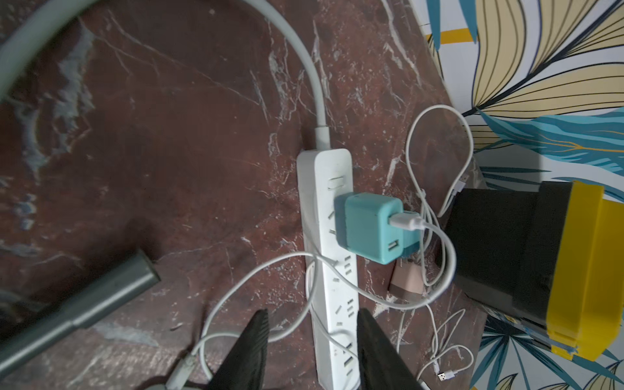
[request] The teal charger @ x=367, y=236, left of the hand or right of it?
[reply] right
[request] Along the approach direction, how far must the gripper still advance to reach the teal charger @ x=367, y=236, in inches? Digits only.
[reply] 2.4
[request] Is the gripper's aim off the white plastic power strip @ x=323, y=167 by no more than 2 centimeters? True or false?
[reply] False
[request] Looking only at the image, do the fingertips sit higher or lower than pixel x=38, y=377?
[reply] Higher
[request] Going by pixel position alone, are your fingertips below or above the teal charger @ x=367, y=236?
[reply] Below
